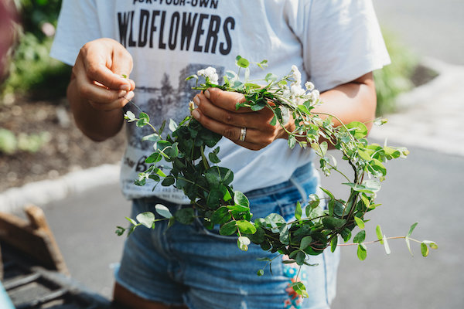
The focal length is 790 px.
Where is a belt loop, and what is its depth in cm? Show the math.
Location: (300, 190)
Opposite edges: (291, 177), (307, 202)
Size in pixels = √((307 - 291)² + (202 - 177)²) = 30 px
Actual size ≈ 4.2 cm
Distance = focal length × actual size / size in pixels = 790 × 4.2 / 30 = 110.6 cm
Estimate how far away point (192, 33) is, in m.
1.115
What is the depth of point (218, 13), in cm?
110.4
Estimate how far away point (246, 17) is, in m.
1.095
